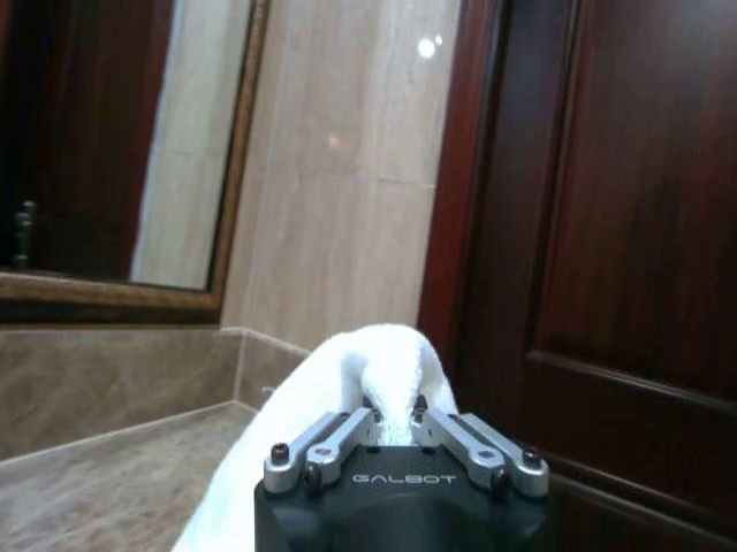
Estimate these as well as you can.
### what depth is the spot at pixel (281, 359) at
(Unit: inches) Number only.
30

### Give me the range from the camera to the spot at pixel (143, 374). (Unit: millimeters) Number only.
587

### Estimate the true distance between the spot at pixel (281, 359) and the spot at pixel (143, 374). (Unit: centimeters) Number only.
24

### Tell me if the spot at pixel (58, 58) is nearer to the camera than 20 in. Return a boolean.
false

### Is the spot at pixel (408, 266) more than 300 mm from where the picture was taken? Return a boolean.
true

